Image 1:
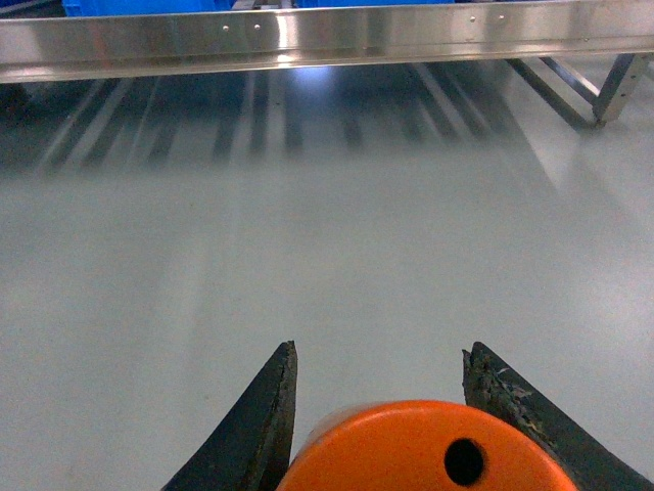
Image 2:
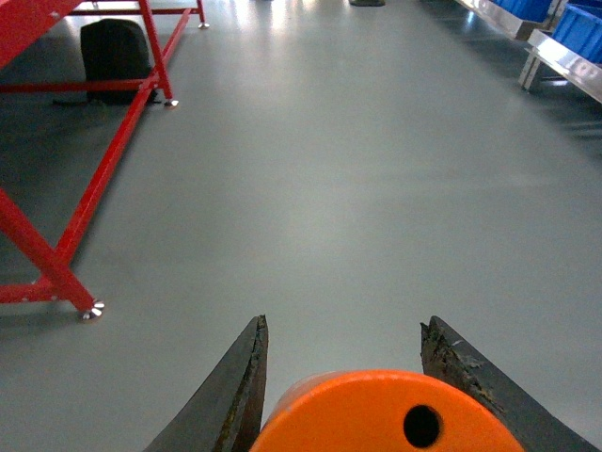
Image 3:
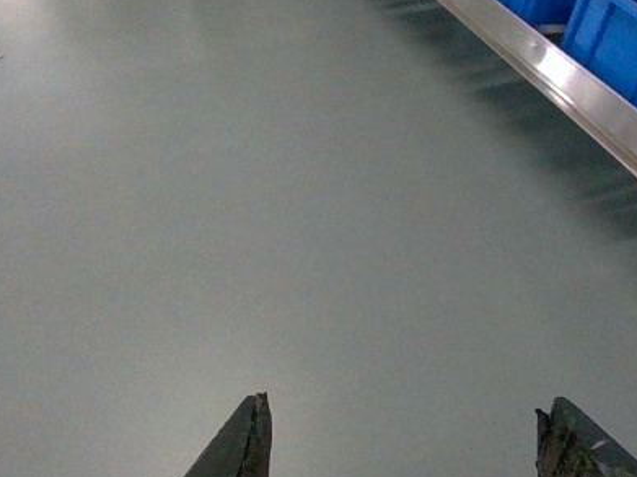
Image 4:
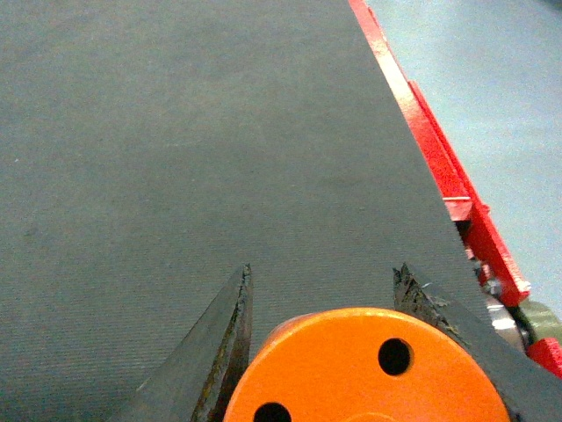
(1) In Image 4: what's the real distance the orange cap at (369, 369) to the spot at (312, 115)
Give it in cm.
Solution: 41.6 cm
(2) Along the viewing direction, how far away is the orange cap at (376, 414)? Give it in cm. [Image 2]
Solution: 6.0 cm
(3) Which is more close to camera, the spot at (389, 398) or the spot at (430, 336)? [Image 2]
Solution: The spot at (389, 398)
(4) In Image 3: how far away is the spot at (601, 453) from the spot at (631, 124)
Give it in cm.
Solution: 128.3 cm
